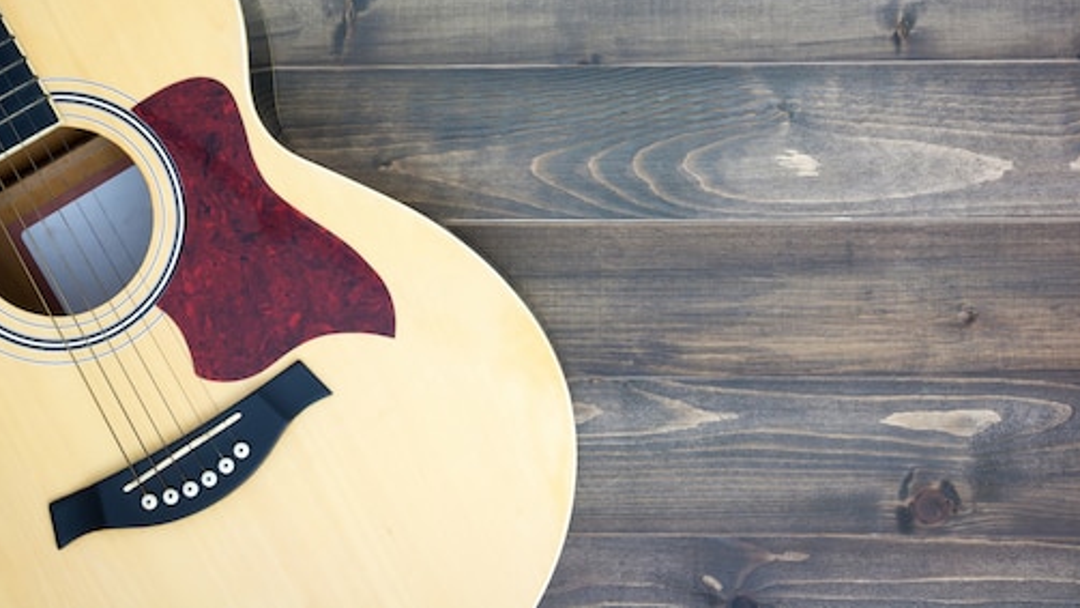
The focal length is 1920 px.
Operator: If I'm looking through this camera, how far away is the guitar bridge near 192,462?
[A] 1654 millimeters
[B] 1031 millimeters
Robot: [B]
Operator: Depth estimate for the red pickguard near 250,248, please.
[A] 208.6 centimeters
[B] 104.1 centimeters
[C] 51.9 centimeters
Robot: [B]
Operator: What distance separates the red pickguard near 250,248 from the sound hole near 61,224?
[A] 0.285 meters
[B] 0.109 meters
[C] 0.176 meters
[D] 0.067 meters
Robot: [B]
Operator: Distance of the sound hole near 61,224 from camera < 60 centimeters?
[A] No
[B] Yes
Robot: [A]
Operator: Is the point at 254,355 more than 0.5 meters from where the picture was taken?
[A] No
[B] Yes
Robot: [B]
